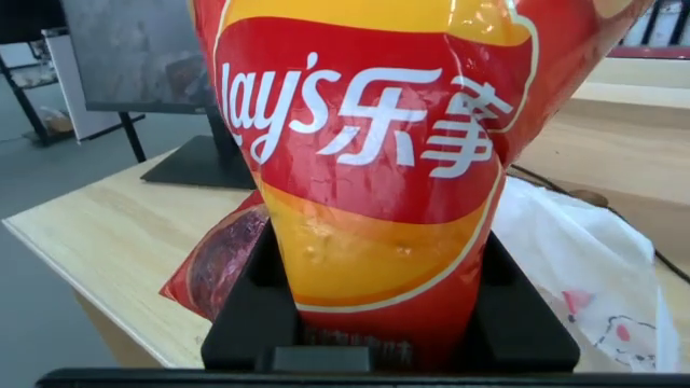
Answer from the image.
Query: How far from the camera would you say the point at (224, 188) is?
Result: 0.604 m
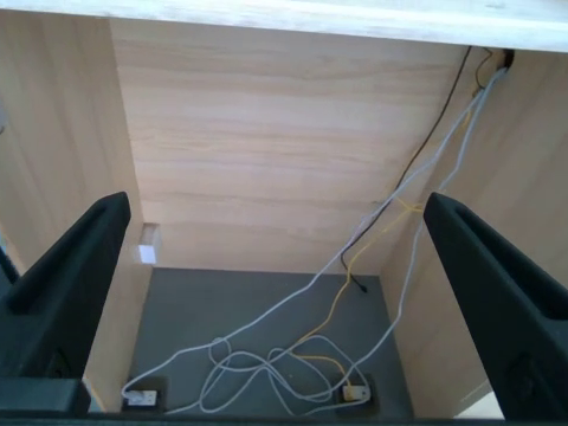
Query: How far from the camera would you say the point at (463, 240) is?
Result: 0.104 m
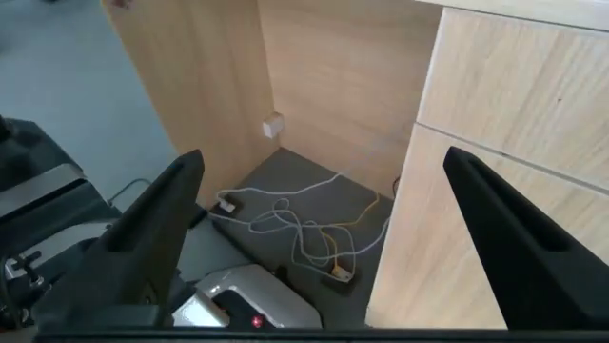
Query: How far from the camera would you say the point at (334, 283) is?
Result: 1.129 m
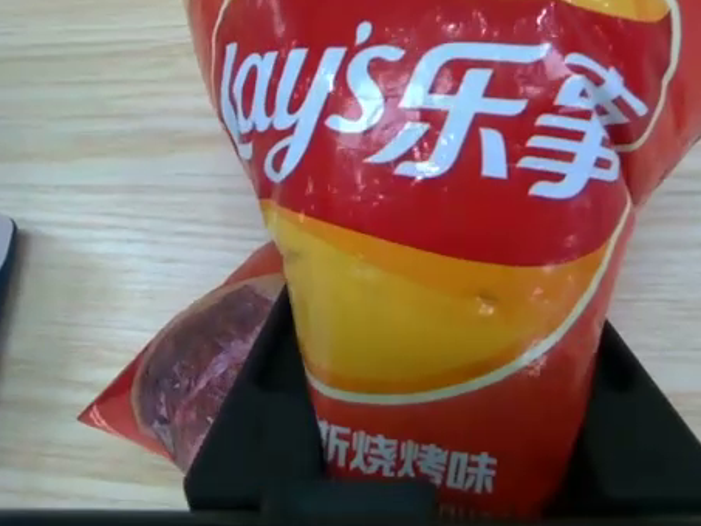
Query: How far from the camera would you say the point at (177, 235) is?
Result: 0.217 m
